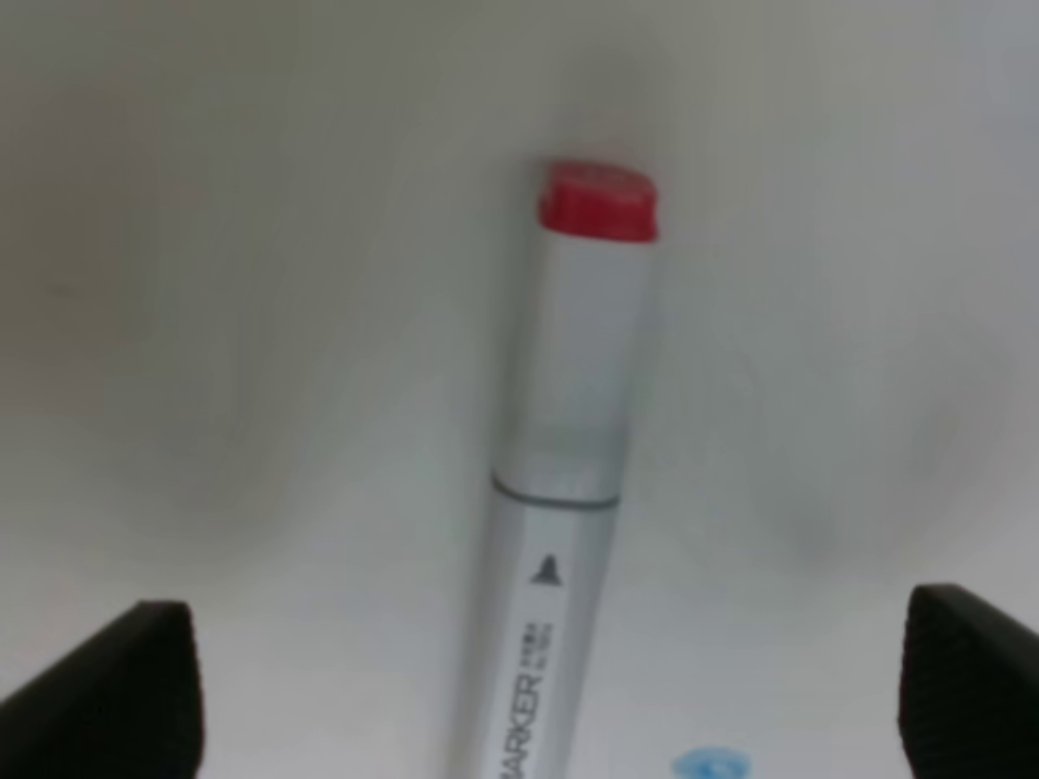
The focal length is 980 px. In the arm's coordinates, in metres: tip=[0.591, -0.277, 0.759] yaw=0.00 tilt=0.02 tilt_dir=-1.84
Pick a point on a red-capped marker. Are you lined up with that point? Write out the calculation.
Red-capped marker: at (560, 489)
Going straight down, the gripper lands at: (553, 581)
Offset right in the picture ≈ 0.001 m
Offset up in the picture ≈ 0.014 m
Picture right, in the arm's axes = (cos(yaw), sin(yaw)) = (cos(0.00), sin(0.00)) = (1.000, 0.000)
Picture up, in the arm's axes = (-sin(yaw), cos(yaw)) = (0.000, 1.000)
Move = offset right * picture right + offset up * picture up = 0.001 * (1.000, 0.000) + 0.014 * (0.000, 1.000) = (0.001, 0.014) m
New position = tip + move = (0.591, -0.277) + (0.001, 0.014) = (0.592, -0.263) m
Length of the move = sqrt(0.001^2 + 0.014^2) = 0.014 m
Lined up (within 0.02 m)? 0.014 < 0.02, so yes
